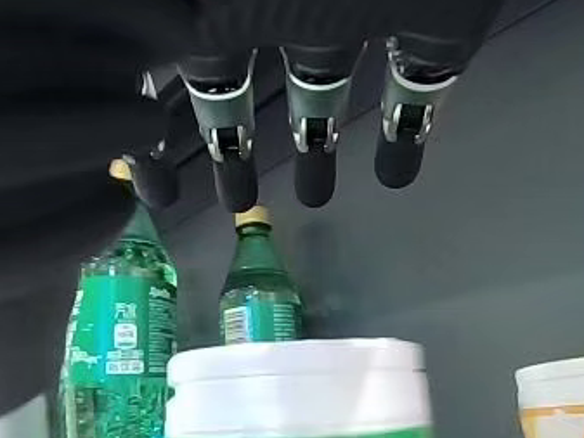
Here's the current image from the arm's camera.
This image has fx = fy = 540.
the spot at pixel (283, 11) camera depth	0.067 meters
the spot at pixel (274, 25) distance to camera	0.070 meters
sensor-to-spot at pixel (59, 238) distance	0.063 meters
